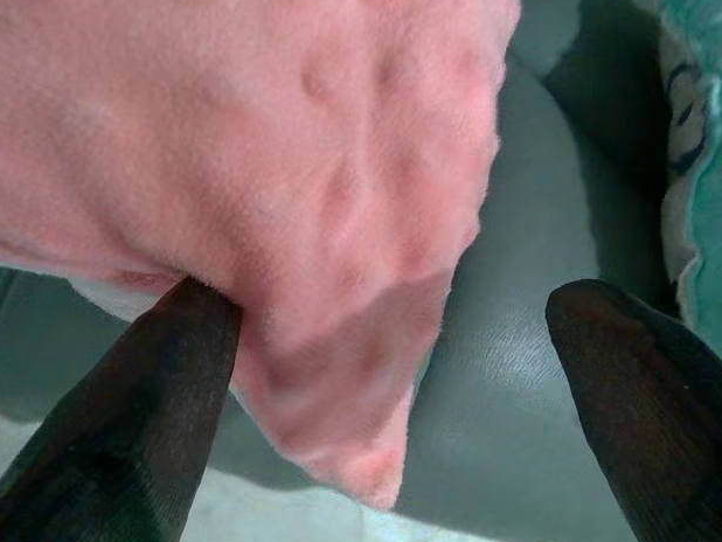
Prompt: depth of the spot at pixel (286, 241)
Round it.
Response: 8 cm

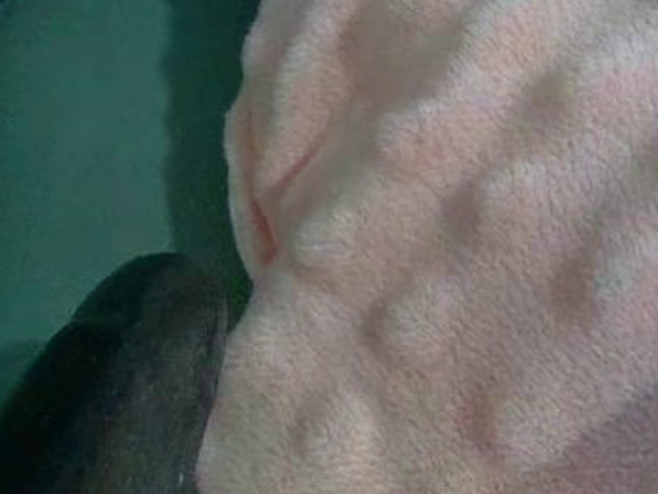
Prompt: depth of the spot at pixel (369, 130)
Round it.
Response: 11 cm

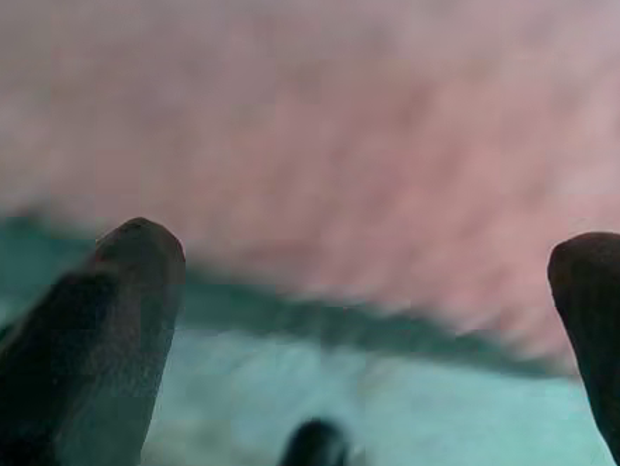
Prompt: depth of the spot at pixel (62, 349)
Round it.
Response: 6 cm

